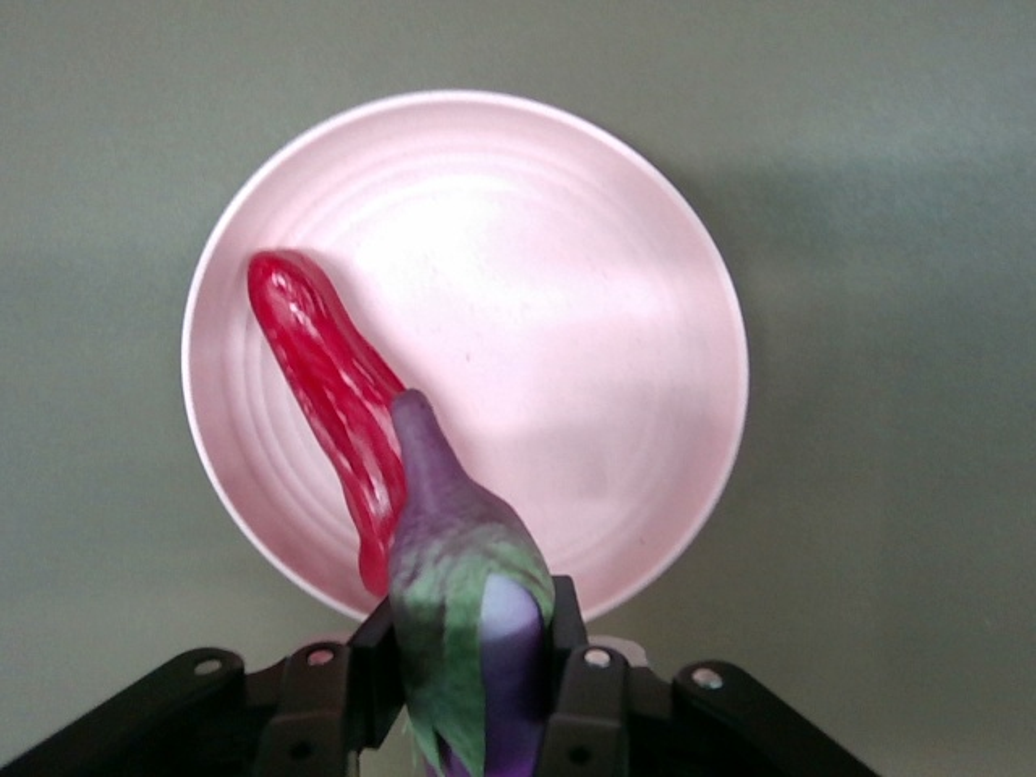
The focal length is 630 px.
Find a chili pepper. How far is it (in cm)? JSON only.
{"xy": [343, 384], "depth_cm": 21.9}
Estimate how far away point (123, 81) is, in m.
0.22
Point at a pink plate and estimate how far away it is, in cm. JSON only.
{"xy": [534, 279], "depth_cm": 22.8}
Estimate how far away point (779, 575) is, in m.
0.26
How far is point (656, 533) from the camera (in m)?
0.24
